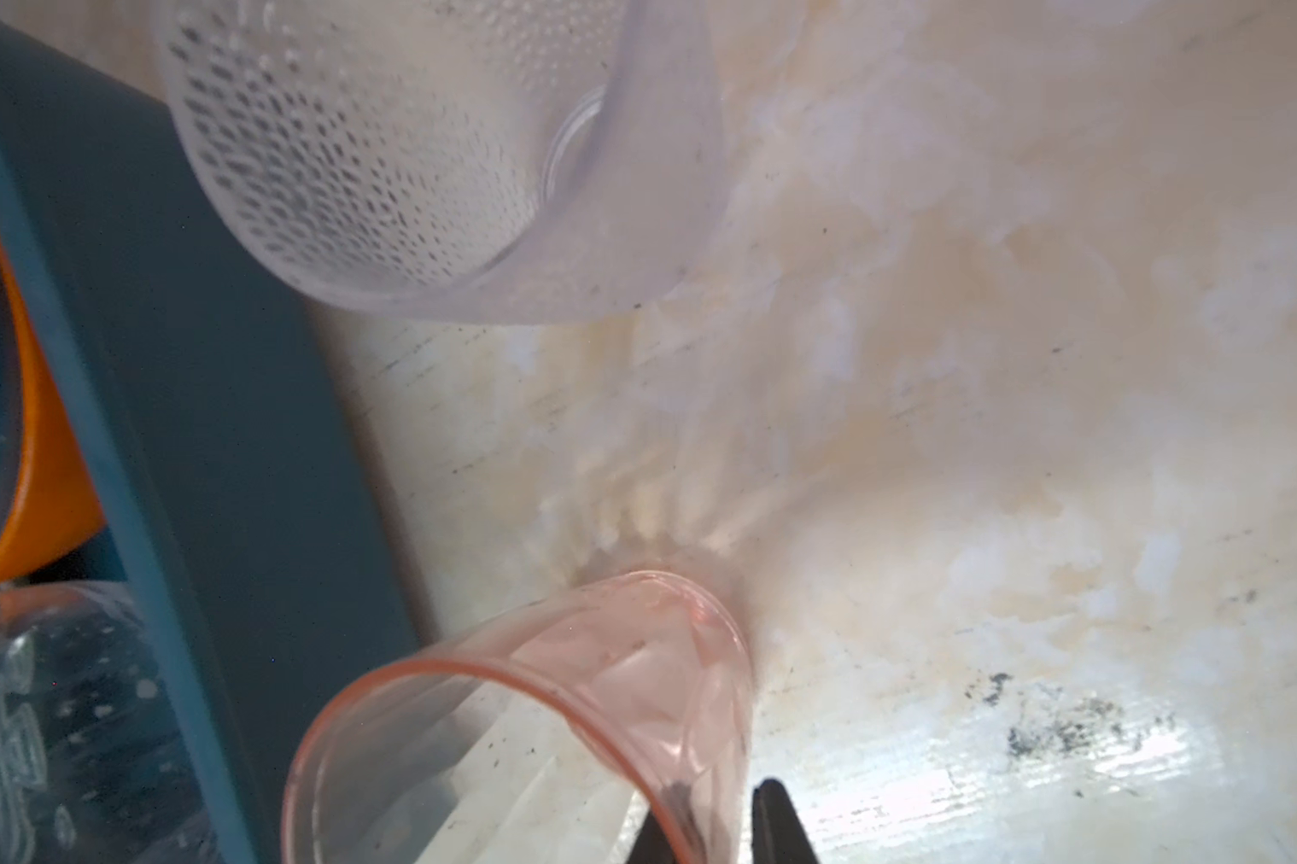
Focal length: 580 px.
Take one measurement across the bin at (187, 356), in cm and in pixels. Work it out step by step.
Physical span ≈ 6.2 cm
Edge pixels: (105, 511), (351, 428)
Apparent span = √((351 - 105)² + (511 - 428)²) = 260 px
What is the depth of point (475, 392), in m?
0.164
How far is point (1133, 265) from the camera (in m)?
0.119
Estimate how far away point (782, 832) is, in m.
0.079
